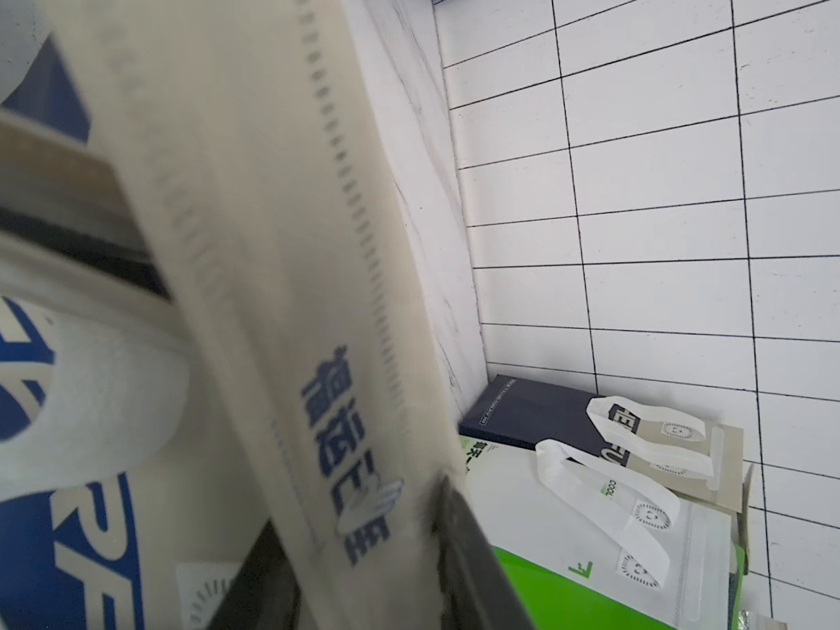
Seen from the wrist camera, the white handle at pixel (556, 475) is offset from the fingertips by 17.4 cm right.
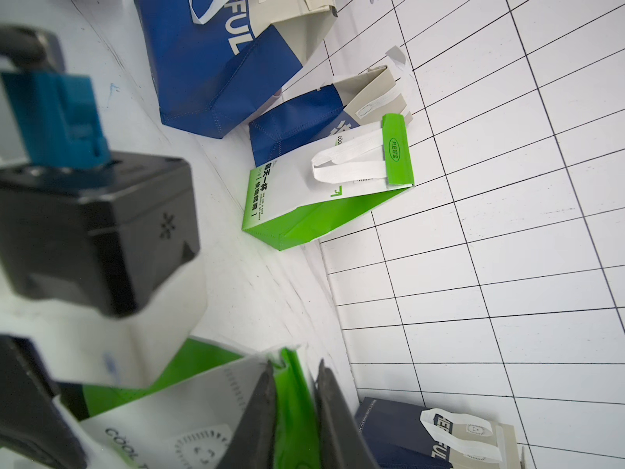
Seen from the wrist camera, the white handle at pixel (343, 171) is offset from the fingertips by 6.1 cm right.
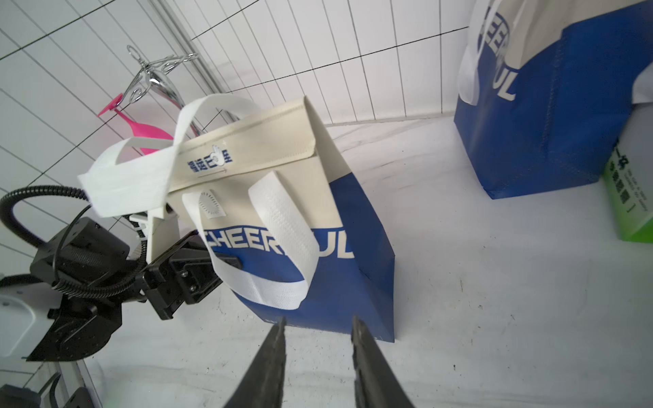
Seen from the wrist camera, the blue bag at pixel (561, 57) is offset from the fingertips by 21.4 cm right.
